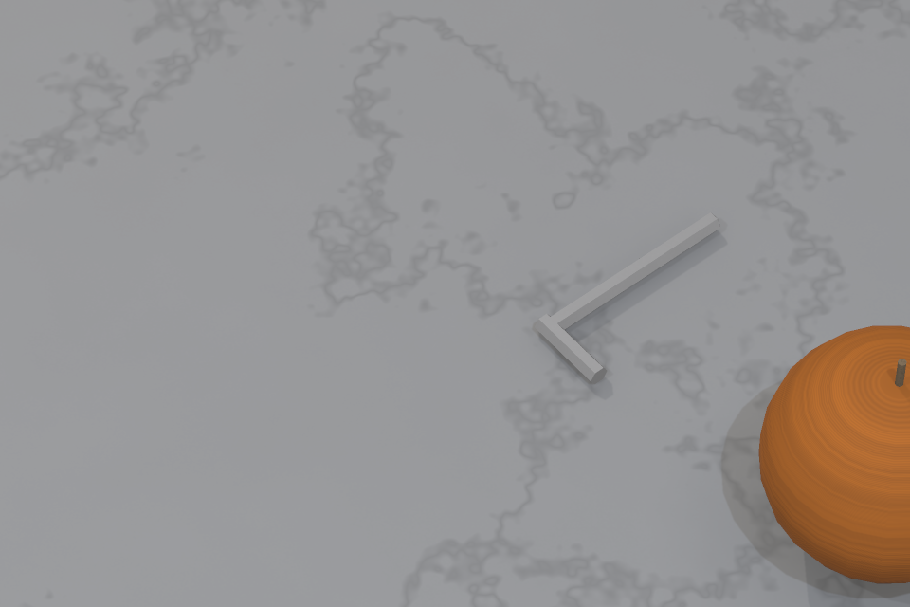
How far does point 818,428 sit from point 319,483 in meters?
0.162

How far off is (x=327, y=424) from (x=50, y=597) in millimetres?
104

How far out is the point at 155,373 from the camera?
118.3 cm

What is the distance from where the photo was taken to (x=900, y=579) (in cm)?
110.7

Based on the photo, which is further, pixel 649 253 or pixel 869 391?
pixel 649 253

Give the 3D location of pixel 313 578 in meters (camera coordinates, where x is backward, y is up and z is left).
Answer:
(-1.135, -0.083, 0.043)

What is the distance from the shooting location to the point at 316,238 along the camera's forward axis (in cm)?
121.6

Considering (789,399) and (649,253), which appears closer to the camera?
(789,399)

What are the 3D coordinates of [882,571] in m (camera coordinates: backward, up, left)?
(-1.100, -0.078, -0.125)

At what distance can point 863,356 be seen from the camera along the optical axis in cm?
109.9

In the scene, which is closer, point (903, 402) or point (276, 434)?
point (903, 402)

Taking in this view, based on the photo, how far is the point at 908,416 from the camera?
1.085m

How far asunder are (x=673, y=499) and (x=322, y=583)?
0.111m

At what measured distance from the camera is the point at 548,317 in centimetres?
118.8

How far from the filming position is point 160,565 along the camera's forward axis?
1.138 m

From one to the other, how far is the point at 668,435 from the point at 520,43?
16.8 centimetres

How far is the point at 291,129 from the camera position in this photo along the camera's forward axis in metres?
1.244
